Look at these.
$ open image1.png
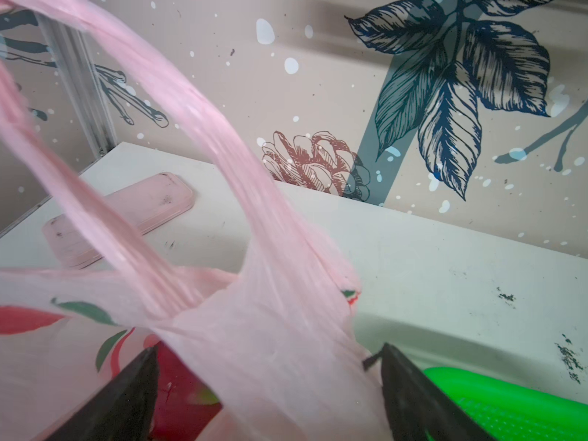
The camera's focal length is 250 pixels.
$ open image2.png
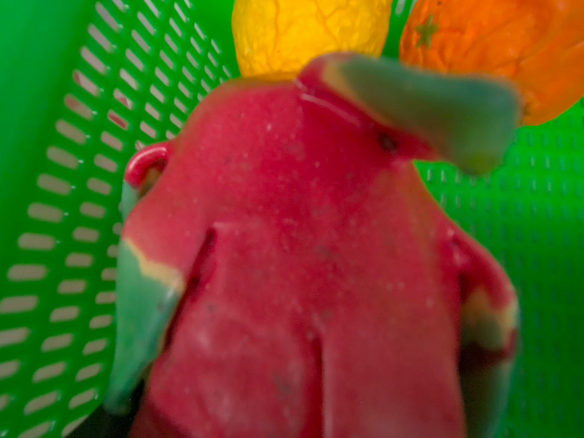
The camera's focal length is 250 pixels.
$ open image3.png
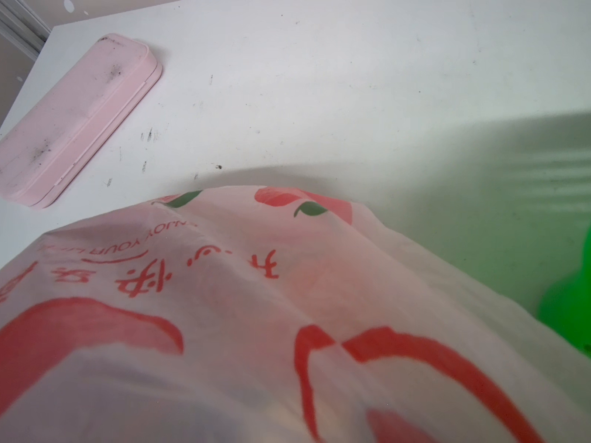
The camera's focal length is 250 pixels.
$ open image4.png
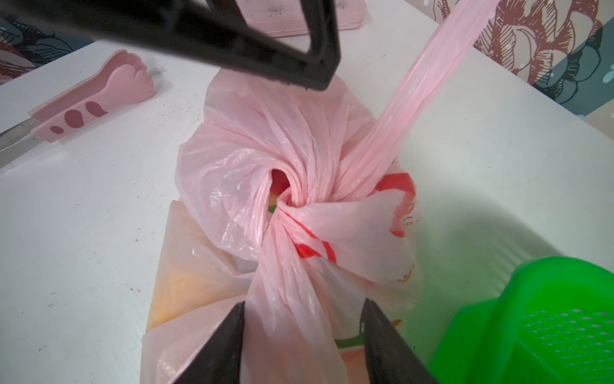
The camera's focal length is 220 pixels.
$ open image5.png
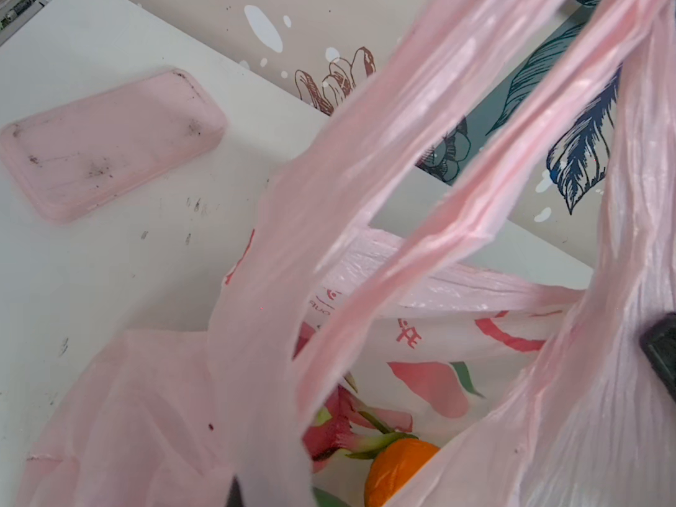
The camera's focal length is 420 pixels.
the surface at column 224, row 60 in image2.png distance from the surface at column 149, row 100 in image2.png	5.7 centimeters.
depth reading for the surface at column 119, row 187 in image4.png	23.8 centimeters.
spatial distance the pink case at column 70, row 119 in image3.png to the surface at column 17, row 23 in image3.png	30.0 centimeters.
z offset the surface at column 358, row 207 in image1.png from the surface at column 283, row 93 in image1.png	8.1 centimeters.
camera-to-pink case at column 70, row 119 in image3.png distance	25.9 centimeters.
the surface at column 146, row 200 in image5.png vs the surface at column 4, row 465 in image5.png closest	The surface at column 4, row 465 in image5.png.
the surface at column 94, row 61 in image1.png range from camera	43.7 centimeters.
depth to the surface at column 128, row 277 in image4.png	20.8 centimeters.
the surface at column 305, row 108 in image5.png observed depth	54.2 centimeters.
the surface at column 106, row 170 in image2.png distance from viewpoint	7.5 centimeters.
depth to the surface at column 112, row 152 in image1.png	49.4 centimeters.
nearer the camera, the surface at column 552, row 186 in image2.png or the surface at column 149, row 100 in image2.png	The surface at column 149, row 100 in image2.png.
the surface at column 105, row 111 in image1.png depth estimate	49.6 centimeters.
